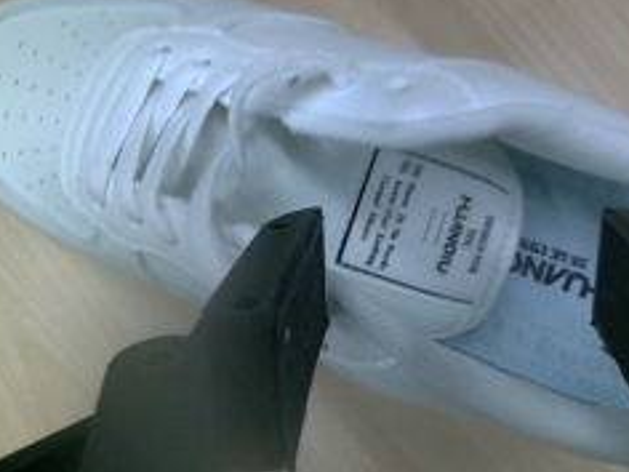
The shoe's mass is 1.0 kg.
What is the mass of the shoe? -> It is 1.0 kg.
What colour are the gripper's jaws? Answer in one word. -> Black
Of pixel (390, 417) and the labelled tongue at (427, 222), which has the smaller depth? Reply in plain English. -> The labelled tongue at (427, 222), it seems.
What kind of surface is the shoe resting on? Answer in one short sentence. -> The shoe is on a light surface that looks like wood.
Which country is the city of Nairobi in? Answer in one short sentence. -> Nairobi is in Kenya.
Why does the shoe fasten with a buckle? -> It doesn't; it has laces.
